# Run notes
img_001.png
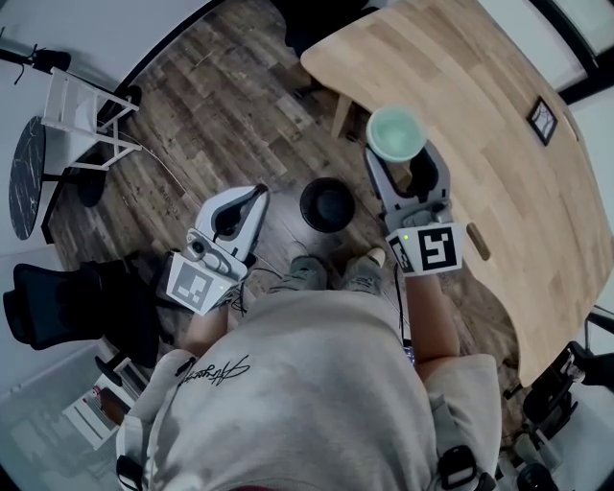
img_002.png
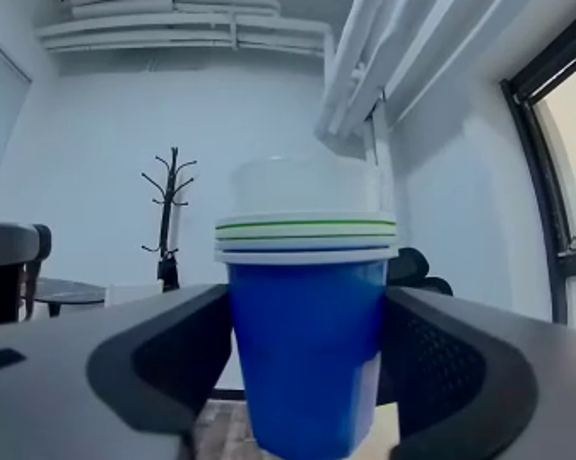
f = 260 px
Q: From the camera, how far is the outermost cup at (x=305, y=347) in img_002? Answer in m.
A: 0.08 meters.
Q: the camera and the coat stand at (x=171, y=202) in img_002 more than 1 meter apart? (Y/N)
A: Y.
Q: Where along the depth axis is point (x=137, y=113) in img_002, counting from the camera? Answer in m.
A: 1.91 meters.
